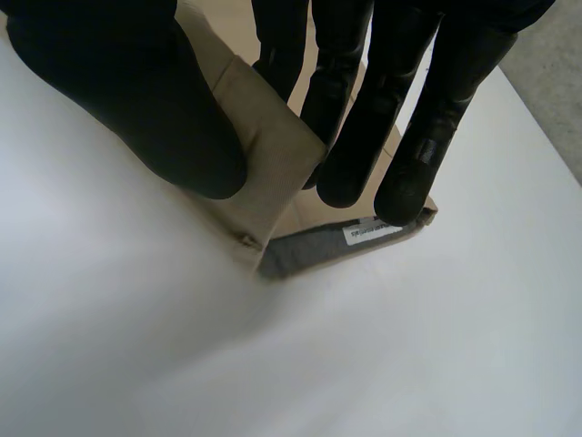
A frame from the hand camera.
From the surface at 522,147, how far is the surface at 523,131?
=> 4.4 centimetres
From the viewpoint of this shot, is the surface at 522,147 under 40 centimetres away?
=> Nope
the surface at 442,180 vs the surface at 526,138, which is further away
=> The surface at 526,138
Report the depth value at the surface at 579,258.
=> 53.7 centimetres
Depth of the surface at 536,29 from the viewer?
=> 63.4 centimetres
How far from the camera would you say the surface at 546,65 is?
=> 63.4 centimetres
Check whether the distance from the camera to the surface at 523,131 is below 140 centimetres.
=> Yep
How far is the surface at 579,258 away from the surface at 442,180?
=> 27.2 centimetres
